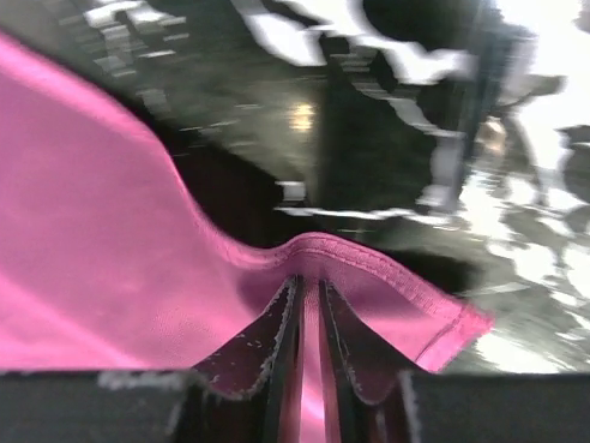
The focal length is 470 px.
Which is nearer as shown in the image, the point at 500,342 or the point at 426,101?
the point at 426,101

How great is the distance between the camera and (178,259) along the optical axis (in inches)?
6.11

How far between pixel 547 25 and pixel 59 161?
0.132m

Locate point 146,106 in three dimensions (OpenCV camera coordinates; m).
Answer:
(-0.039, -0.030, 0.126)

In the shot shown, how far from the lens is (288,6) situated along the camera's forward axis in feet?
0.342

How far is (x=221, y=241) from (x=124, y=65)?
0.056 metres

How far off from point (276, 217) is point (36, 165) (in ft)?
0.245

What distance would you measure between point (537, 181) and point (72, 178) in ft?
0.430

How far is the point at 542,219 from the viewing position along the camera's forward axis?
12.0 cm

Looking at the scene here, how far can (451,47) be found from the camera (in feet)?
0.333

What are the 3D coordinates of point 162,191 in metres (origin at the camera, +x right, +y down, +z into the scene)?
(-0.039, -0.009, 0.140)

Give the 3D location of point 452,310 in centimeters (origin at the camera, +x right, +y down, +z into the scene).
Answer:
(4.9, 2.8, 14.3)

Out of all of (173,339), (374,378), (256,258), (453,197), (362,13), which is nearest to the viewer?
(374,378)

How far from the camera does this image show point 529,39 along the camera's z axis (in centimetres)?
9.7

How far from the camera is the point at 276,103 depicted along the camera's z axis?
0.118 meters

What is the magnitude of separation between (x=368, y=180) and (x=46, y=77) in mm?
89

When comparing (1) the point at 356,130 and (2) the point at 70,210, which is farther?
(2) the point at 70,210

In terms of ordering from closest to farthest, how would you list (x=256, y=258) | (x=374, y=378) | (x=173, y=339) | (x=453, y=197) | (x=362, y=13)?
(x=374, y=378)
(x=362, y=13)
(x=453, y=197)
(x=256, y=258)
(x=173, y=339)

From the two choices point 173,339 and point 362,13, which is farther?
point 173,339

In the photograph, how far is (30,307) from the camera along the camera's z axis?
0.186 metres

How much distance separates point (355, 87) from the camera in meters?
0.111

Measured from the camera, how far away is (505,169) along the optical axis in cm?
11.5

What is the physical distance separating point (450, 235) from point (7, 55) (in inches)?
4.99
